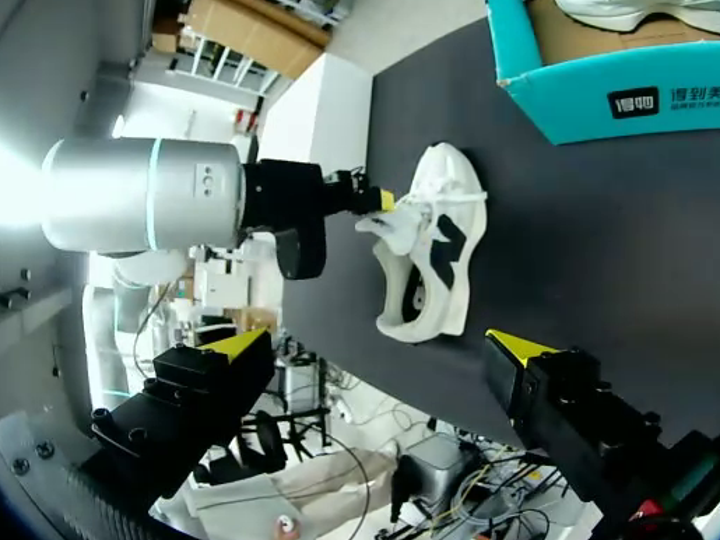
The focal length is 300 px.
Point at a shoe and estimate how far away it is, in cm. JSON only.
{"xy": [443, 207], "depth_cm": 38.6}
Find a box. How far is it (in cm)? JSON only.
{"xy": [217, 18], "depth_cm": 232.1}
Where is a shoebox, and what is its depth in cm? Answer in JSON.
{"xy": [587, 83], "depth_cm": 18.8}
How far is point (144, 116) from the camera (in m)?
3.357
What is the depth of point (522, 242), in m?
0.352
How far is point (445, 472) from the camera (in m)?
0.796
